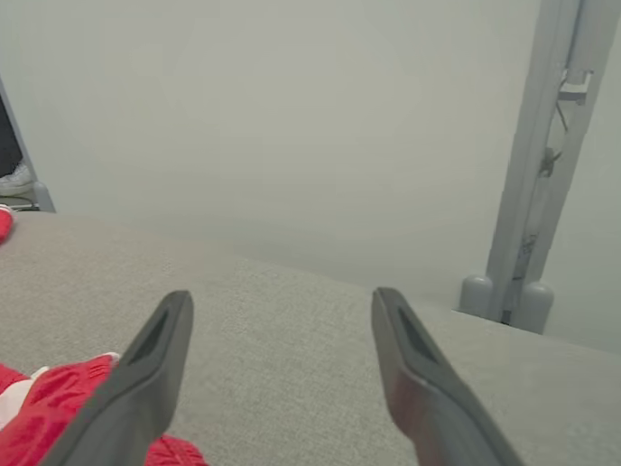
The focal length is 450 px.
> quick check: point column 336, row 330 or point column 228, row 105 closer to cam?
point column 336, row 330
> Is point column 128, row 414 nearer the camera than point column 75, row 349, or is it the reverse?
point column 128, row 414
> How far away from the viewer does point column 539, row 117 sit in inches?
20.4 in
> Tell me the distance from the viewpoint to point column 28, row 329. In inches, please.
13.1 in
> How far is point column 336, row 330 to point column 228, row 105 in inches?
18.3 in
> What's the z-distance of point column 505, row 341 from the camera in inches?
12.8 in
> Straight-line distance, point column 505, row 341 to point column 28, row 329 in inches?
14.3 in
